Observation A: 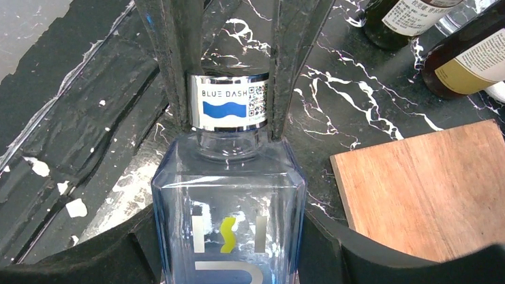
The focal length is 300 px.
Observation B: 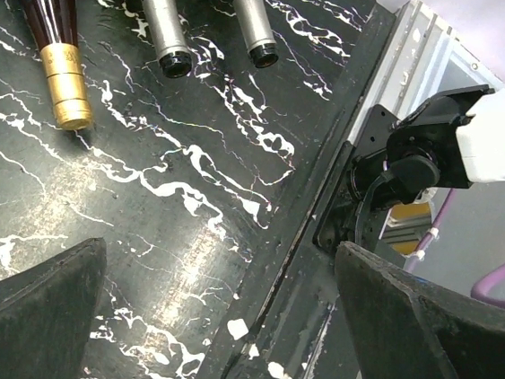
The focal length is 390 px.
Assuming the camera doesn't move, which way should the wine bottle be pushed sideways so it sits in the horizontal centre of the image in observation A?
left

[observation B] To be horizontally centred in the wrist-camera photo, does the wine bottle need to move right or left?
right

